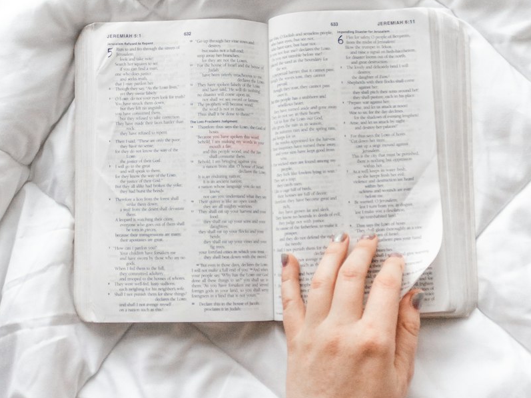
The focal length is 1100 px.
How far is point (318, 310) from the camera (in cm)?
74.8
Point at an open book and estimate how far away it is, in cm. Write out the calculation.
Pixel: (268, 159)
Opposite edges: (76, 189), (469, 129)
Span in the image = sqrt((469 - 76)**2 + (189 - 129)**2) = 398 px
Physical span ~ 28.5 cm
Distance from the camera = focal length * physical span / span in the image = 1100 * 28.5 / 398 = 78.8 cm
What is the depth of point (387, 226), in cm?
77.6
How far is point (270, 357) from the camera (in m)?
0.775
